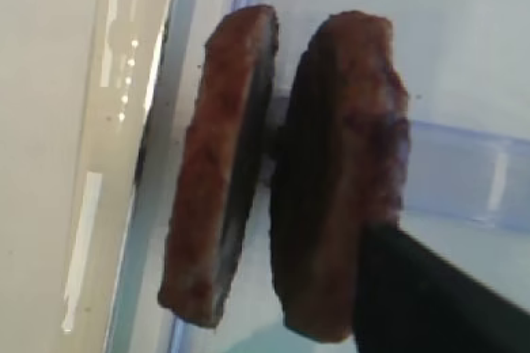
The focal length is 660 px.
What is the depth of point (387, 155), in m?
0.144
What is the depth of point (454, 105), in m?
0.239
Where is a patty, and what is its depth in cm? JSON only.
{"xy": [339, 178], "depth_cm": 15.0}
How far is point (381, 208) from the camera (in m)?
0.145
